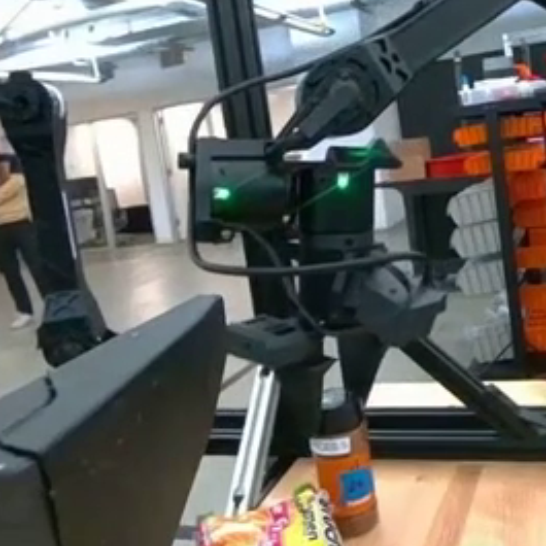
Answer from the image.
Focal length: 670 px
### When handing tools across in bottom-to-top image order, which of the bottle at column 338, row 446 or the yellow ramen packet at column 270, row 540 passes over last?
the bottle

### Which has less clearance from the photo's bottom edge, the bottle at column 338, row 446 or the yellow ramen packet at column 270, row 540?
the yellow ramen packet

